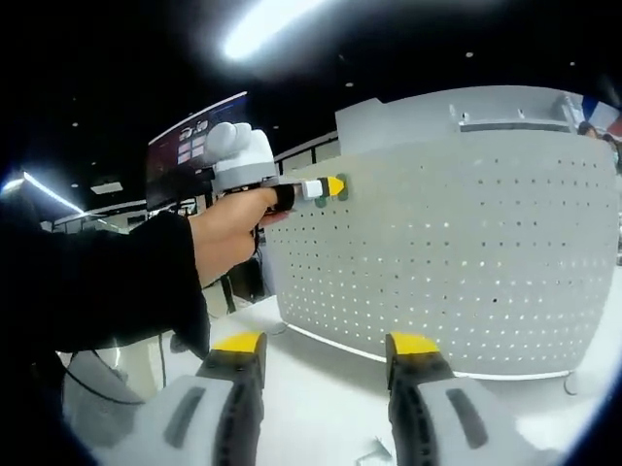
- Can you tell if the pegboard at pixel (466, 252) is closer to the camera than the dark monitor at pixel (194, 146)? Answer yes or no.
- Yes.
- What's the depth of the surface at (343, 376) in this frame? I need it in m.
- Close to 0.307 metres.
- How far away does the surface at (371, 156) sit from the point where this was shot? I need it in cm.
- The camera is 28.1 centimetres from the surface at (371, 156).
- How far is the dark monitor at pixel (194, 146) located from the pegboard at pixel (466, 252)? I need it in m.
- It's about 0.874 metres.
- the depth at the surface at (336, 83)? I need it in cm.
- The surface at (336, 83) sits about 215.4 centimetres away.
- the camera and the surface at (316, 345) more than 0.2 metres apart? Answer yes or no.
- Yes.
